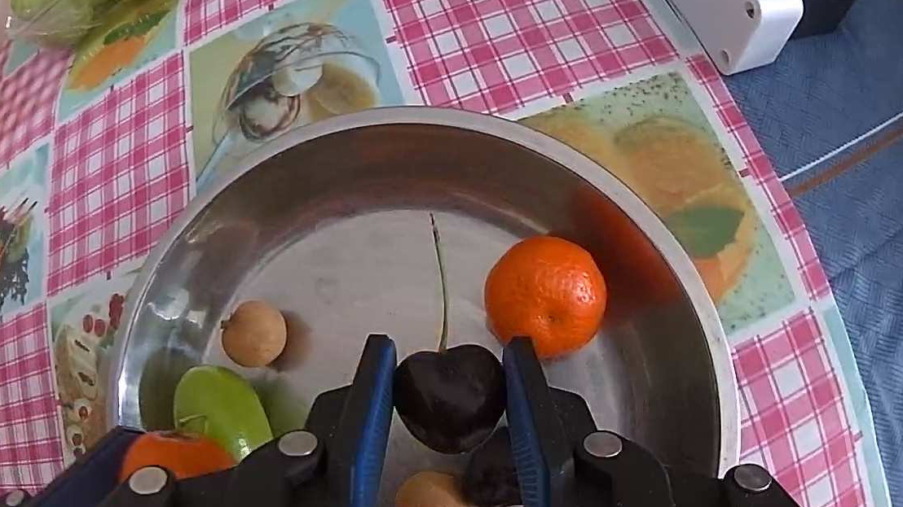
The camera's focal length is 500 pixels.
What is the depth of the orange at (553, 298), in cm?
16.2
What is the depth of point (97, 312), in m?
0.22
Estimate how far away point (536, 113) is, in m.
0.21
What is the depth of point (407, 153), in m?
0.19
